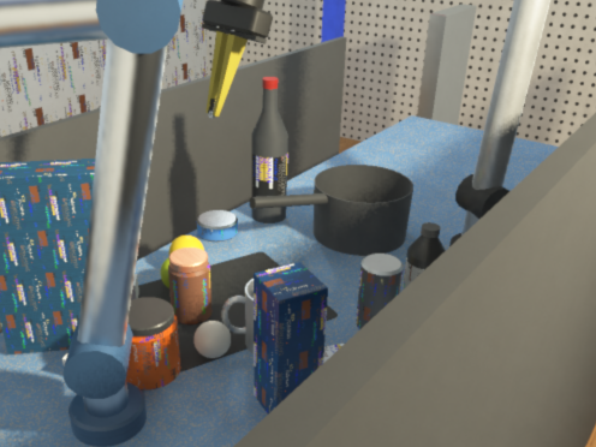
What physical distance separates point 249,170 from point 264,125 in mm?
611

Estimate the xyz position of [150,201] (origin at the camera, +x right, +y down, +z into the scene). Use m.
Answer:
(-0.367, -0.054, 1.630)

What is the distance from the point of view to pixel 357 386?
253 millimetres

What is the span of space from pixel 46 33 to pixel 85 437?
496mm

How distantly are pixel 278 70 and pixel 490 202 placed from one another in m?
0.915

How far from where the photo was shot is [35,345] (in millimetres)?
987

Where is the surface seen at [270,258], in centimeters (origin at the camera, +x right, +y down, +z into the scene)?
(-5.3, 7.0, 128.0)

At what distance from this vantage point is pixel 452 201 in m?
1.554

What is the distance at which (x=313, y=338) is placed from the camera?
834 mm

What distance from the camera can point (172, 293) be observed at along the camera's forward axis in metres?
1.053

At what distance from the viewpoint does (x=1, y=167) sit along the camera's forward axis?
2.936 ft

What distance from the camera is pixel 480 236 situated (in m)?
0.372

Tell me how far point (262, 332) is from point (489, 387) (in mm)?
424

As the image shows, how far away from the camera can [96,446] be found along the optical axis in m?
0.821
